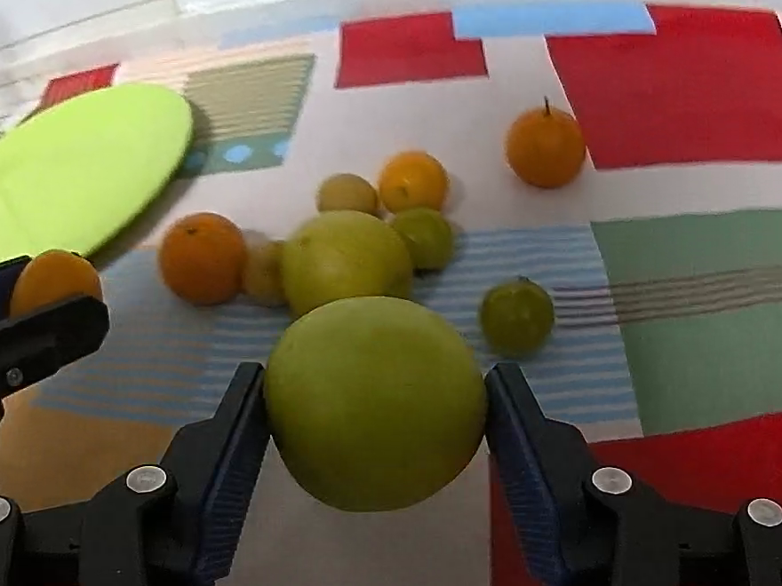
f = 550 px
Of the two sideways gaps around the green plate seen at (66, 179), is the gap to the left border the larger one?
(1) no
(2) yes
1
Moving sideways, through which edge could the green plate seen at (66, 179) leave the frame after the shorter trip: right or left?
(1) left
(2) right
1
